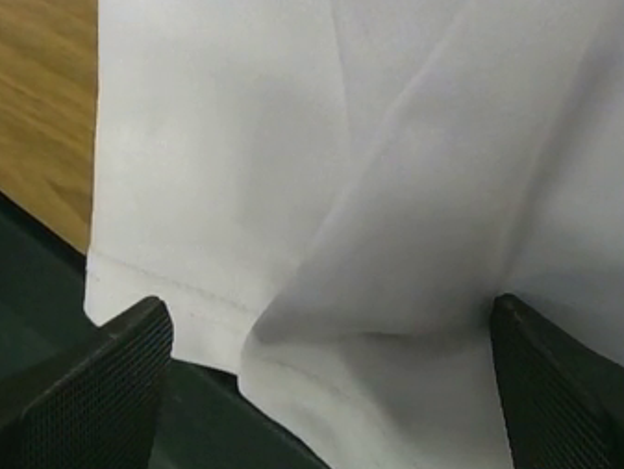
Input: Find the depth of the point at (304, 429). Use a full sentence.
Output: From the viewpoint of this photo, the point at (304, 429) is 18.3 cm away.
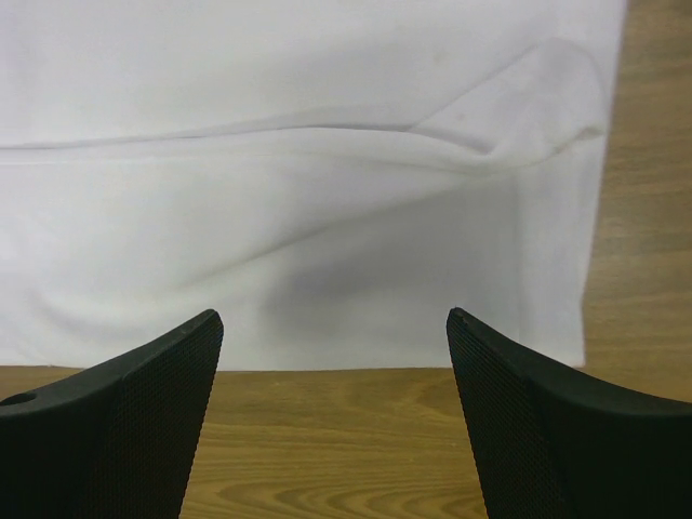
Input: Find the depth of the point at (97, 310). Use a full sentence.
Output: From the viewpoint of this photo, the point at (97, 310) is 21.0 cm away.
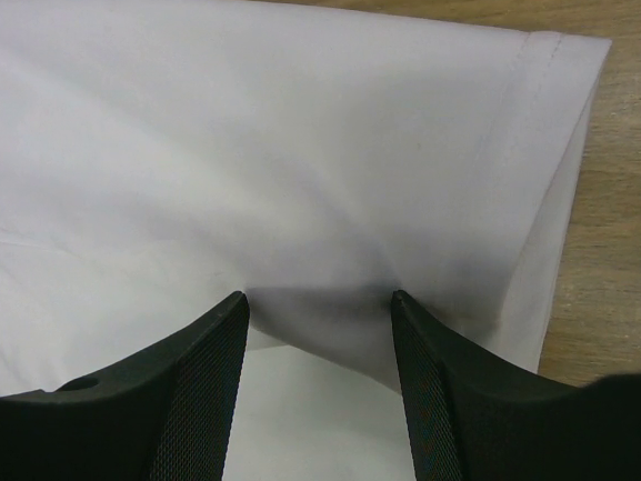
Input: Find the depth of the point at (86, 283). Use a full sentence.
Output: From the viewpoint of this photo, the point at (86, 283) is 20.0 cm away.
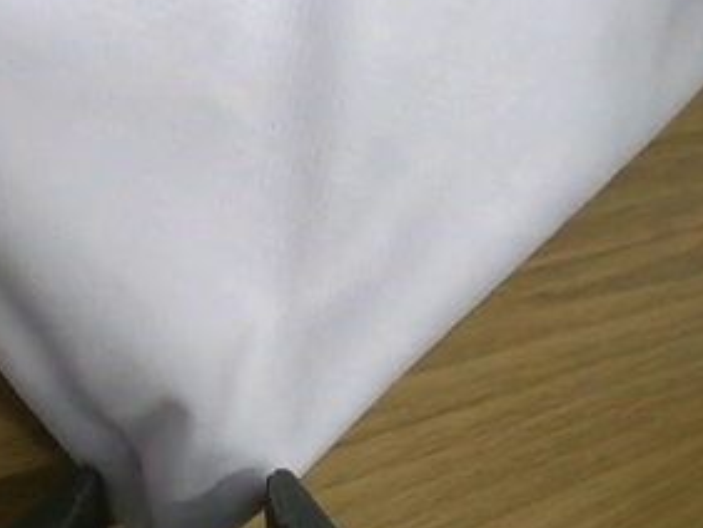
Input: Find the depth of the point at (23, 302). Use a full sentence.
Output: From the viewpoint of this photo, the point at (23, 302) is 12.8 cm away.
